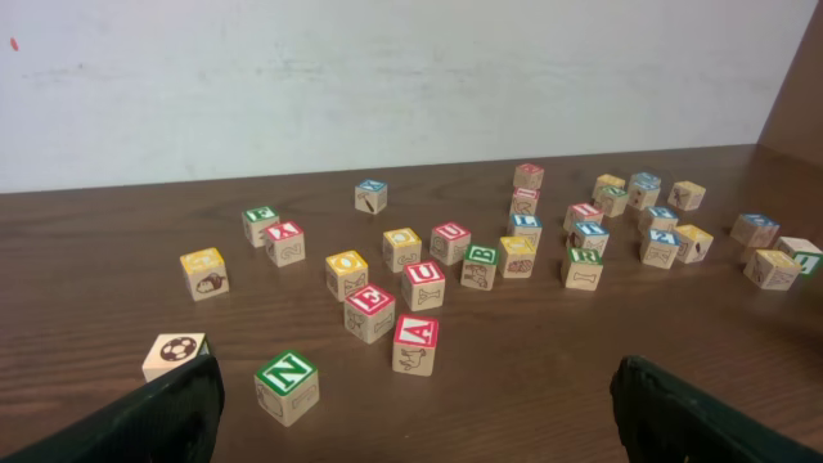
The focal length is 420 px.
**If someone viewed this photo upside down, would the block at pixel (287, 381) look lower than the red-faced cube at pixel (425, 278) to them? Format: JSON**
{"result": "no"}

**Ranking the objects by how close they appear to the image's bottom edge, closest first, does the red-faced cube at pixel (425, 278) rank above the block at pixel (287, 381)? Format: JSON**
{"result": "no"}

